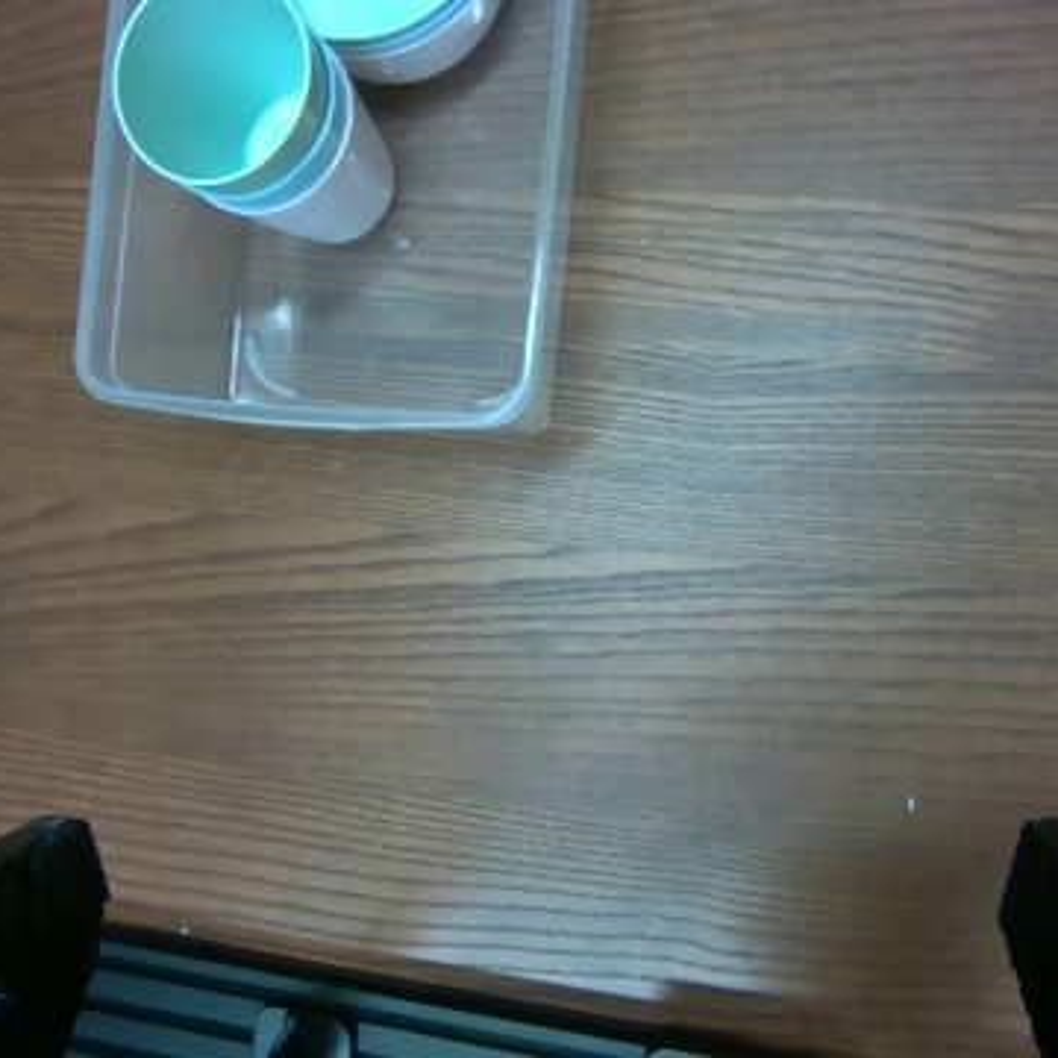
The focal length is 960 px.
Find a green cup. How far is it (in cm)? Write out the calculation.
Pixel: (216, 77)
Edge pixels: (113, 96), (327, 96)
Span in the image = 327 - 113 = 214 px
Actual span ≈ 7.8 cm
Depth = focal length · actual span / span in the image = 960 · 7.8 / 214 = 35.0 cm
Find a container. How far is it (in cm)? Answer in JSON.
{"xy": [263, 327], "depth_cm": 46.3}
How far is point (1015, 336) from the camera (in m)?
0.40
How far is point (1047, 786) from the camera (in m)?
0.39
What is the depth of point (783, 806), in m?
0.41
